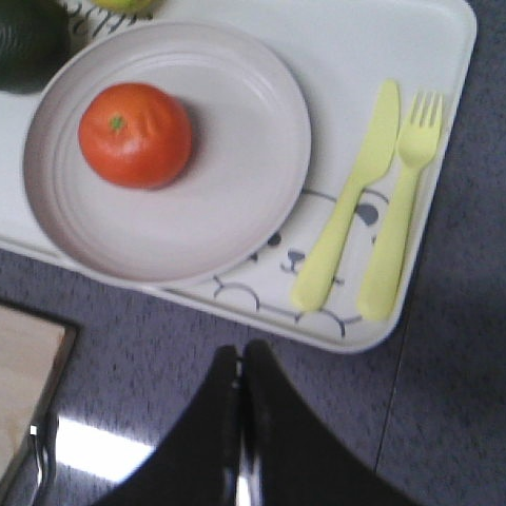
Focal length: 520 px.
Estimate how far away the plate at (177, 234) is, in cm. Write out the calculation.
True size ≈ 19.7 cm
Edges: (24, 150), (309, 158)
Size in the image = √((309 − 24)² + (158 − 150)²) = 285 px
Depth = focal length × true size ÷ size in the image = 520 × 19.7 ÷ 285 = 35.9 cm
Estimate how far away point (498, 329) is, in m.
0.317
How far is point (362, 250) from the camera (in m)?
0.334
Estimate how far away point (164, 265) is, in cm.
35.0
